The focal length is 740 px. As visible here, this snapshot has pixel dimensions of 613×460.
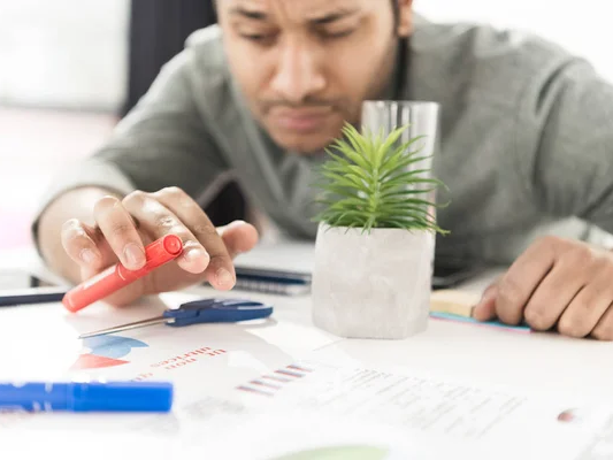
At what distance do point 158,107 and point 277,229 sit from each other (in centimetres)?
33

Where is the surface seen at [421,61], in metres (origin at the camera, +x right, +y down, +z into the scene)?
(0.18, -0.26, 1.14)

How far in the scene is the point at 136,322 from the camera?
665 mm

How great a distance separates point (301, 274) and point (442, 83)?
45cm

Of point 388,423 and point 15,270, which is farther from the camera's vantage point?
point 15,270

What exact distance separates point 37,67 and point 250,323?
1624 millimetres

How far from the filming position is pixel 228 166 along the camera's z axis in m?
1.42

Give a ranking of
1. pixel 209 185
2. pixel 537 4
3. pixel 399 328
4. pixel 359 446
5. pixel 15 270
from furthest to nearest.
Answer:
pixel 537 4 → pixel 209 185 → pixel 15 270 → pixel 399 328 → pixel 359 446

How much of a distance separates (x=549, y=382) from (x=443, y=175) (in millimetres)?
657

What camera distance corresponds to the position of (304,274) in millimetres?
854

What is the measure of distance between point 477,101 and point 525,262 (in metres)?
0.47

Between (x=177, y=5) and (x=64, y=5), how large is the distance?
330 mm

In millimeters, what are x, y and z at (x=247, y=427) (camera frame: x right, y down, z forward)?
(-33, 112, 423)

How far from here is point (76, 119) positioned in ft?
7.10

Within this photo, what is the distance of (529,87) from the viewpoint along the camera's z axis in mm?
1067

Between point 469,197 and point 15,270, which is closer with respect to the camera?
point 15,270

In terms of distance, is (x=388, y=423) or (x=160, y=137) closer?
(x=388, y=423)

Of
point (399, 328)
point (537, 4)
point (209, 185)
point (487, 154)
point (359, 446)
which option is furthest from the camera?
point (537, 4)

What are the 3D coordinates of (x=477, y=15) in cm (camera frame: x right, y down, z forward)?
(45, -56, 195)

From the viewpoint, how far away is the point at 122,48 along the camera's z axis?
87.6 inches

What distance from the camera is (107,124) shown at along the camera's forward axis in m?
2.26

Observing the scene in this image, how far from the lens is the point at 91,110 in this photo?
2166 mm

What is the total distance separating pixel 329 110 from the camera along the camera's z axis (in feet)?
3.34
